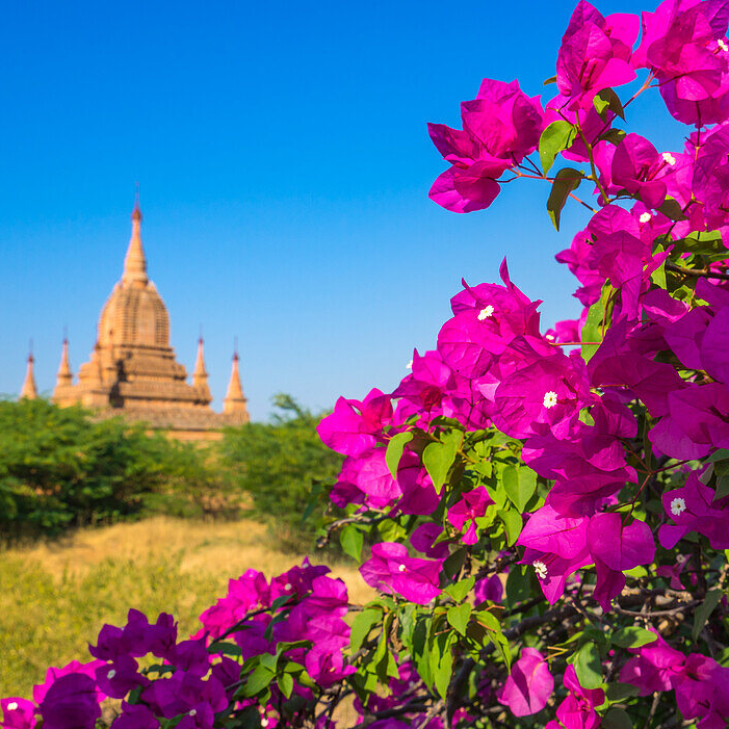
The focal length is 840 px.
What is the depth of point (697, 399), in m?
0.465
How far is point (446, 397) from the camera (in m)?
0.544
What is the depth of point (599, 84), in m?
0.500
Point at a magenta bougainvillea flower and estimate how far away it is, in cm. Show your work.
Pixel: (400, 572)
Endpoints: (369, 560), (441, 591)
Size in pixels = √((441 − 369)² + (591 − 560)²) = 78 px
Actual size ≈ 5.2 cm
Distance from the camera = focal length × actual size / size in pixels = 840 × 5.2 / 78 = 56.0 cm
